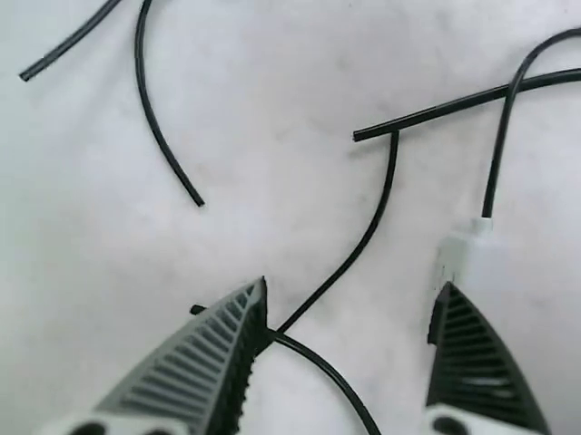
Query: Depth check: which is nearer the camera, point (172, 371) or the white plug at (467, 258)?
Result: point (172, 371)
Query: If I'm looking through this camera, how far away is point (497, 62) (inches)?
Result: 6.8 inches
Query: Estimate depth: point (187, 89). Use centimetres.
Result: 19.1 centimetres
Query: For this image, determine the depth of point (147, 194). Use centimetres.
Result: 19.8 centimetres
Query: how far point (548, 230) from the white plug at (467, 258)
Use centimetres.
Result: 3.5 centimetres
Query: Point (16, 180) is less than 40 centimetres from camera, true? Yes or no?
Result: yes
